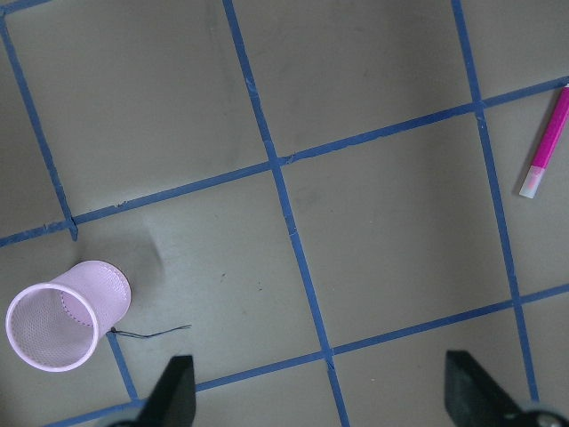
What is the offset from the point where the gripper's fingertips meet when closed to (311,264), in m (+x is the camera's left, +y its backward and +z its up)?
(-0.018, -0.329, -0.003)

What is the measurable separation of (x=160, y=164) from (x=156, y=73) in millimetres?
99

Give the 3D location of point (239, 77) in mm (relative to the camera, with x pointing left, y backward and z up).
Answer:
(52, -456, 150)

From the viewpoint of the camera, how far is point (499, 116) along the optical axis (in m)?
0.465

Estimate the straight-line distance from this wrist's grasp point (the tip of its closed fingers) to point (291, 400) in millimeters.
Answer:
397

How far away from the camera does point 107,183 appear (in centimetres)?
47.3

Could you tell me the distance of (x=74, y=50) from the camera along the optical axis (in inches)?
17.74

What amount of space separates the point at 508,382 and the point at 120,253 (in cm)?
50.2

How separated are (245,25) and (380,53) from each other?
151mm

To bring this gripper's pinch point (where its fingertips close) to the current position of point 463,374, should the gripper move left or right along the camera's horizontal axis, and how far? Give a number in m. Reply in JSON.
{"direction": "right", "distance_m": 0.044}

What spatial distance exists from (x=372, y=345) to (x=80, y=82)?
17.92 inches

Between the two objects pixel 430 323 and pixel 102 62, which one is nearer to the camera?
pixel 102 62

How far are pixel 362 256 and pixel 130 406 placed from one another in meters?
0.343

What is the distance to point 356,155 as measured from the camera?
0.470m

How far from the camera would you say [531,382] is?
515 mm

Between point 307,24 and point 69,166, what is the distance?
309 millimetres

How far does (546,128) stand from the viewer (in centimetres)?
46.6

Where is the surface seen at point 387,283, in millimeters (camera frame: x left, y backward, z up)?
(-120, -494, -83)

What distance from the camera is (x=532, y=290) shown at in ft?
1.630

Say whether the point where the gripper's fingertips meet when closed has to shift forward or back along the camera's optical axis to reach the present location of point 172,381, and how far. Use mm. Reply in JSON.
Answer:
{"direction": "back", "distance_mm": 34}

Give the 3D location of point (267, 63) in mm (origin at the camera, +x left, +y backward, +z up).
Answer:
(21, -454, 165)

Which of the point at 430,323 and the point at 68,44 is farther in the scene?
the point at 430,323

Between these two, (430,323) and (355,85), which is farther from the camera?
(430,323)

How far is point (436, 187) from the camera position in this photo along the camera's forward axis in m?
0.477

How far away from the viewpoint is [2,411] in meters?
0.515
